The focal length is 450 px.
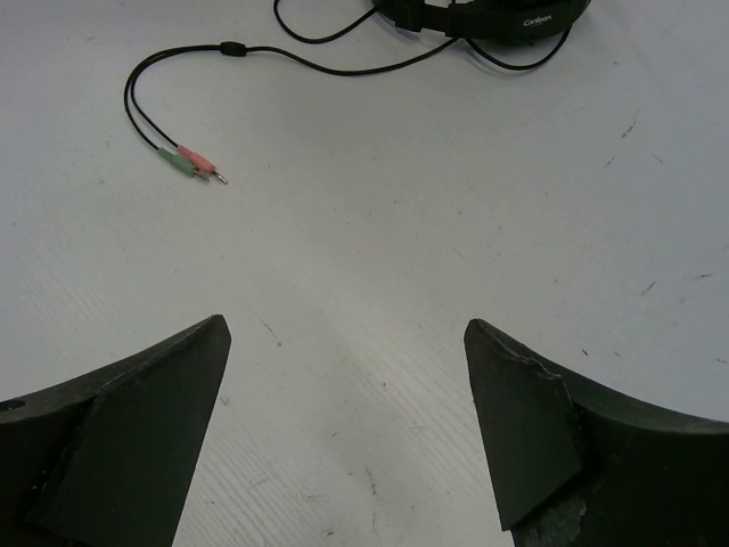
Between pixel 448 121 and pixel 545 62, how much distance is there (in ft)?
0.348

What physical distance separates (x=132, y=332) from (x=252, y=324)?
0.079 meters

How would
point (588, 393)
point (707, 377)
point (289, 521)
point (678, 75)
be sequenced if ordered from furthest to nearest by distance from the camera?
point (678, 75) → point (707, 377) → point (289, 521) → point (588, 393)

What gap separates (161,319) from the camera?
0.294 meters

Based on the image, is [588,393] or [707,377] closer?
[588,393]

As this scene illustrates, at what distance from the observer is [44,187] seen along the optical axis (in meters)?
0.326

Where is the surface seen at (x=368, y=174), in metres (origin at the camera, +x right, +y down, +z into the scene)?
(0.003, -0.079, 0.334)

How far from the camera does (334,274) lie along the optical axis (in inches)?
12.09

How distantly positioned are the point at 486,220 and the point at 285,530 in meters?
0.240

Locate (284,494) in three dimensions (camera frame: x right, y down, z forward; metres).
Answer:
(-0.047, 0.125, 0.260)

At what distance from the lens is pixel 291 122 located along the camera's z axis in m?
0.349

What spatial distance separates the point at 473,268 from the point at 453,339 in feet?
0.173

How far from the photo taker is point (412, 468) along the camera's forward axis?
0.266m

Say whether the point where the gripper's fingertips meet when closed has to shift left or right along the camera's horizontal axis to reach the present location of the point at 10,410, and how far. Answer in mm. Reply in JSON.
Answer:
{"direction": "left", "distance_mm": 51}

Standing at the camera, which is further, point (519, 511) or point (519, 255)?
point (519, 255)

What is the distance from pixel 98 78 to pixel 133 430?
1.236 ft

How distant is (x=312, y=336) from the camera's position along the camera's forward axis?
29.2 centimetres

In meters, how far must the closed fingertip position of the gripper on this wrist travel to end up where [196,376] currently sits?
0.049

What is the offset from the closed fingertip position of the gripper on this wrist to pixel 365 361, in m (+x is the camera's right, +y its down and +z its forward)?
(0.006, 0.036, 0.138)

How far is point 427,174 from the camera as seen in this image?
335 millimetres

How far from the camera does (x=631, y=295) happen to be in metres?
0.305

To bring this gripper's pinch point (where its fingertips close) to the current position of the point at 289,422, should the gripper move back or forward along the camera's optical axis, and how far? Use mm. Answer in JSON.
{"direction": "forward", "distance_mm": 125}

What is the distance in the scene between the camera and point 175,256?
309mm

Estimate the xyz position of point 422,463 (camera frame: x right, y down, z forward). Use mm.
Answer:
(34, 110, 267)

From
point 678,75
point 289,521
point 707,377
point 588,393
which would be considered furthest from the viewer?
point 678,75

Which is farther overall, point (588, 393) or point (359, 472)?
point (359, 472)

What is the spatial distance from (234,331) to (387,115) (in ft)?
0.666
